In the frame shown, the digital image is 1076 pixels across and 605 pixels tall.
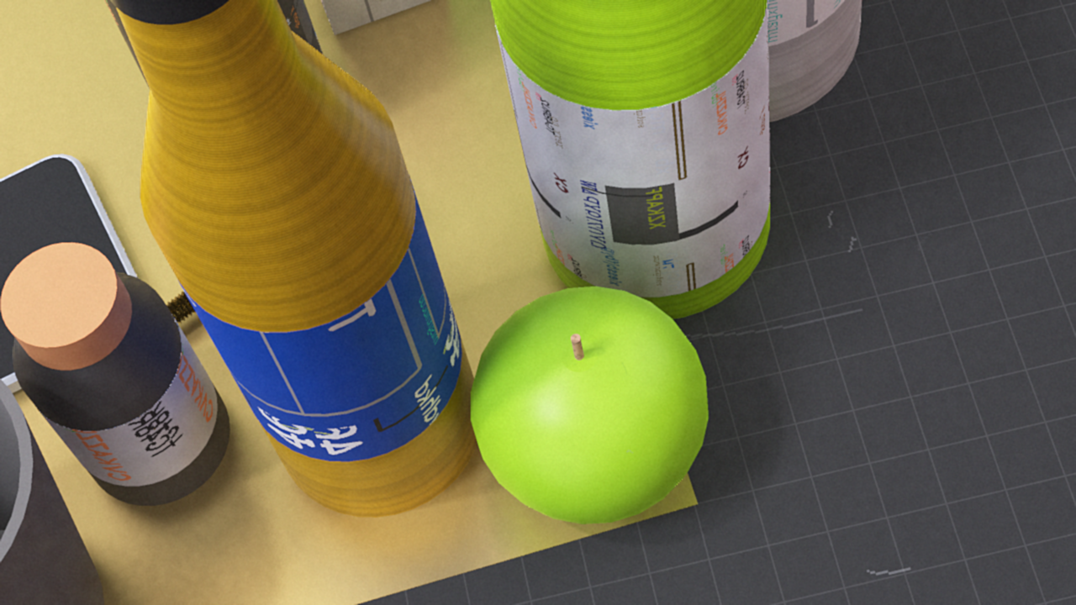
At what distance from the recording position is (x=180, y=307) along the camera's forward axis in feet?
1.89

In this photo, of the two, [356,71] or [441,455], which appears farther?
[356,71]

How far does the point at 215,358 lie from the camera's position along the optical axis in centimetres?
57.9

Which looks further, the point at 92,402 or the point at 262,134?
the point at 92,402

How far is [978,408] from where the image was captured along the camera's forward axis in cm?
54.5

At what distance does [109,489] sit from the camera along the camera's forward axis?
0.55 metres

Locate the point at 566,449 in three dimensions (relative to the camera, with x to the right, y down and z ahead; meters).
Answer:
(0.007, 0.037, 0.497)

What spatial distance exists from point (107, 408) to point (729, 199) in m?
0.17

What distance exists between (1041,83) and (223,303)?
0.28 m

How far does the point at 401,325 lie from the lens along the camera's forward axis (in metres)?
0.47

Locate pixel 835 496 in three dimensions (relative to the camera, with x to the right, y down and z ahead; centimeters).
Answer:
(8.2, 5.3, 53.8)

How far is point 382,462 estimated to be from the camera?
0.52m

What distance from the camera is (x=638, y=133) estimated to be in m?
0.48

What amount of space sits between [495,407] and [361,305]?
0.227ft

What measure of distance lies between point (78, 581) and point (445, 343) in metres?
0.12

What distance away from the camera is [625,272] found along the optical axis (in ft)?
1.79

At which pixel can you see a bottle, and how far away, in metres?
(113, 375), 0.500 metres

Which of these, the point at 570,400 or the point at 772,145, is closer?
the point at 570,400
